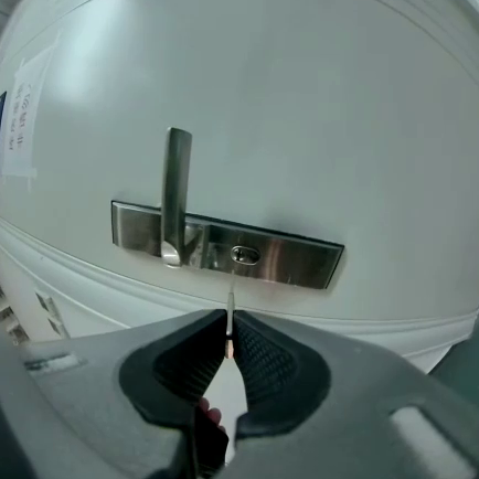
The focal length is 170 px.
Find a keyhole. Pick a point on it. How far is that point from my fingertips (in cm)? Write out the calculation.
Where the fingertips would meet: at (220, 305), depth ≈ 10.7 cm
Keyhole: at (244, 255), depth ≈ 19.7 cm
Forward = object depth - fingertip depth = 19.7 - 10.7 = 9.0 cm
Right of the fingertips ≈ 2.4 cm
Down from the fingertips ≈ -1.8 cm
Distance = √(forward² + right² + down²) = √(9.0² + 2.4² + (-1.8)²) = 9.5 cm
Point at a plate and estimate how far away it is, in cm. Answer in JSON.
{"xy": [301, 263], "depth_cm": 19.3}
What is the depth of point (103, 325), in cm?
28.5
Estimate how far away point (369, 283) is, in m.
0.198
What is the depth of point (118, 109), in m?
0.168
